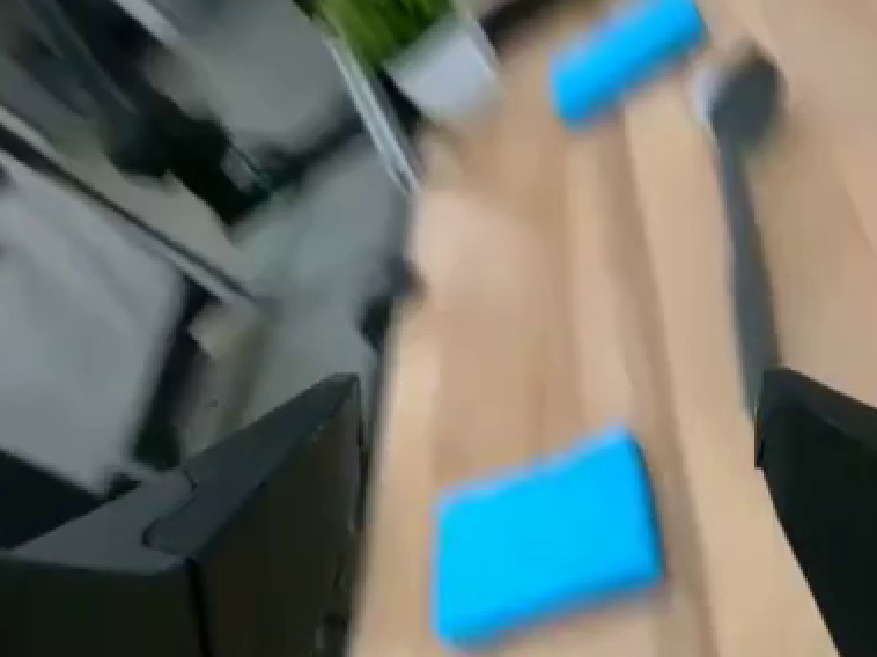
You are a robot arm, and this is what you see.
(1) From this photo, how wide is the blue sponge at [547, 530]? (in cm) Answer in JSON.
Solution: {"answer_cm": 6.3}
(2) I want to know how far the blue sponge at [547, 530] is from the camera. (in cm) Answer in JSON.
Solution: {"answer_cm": 30.5}
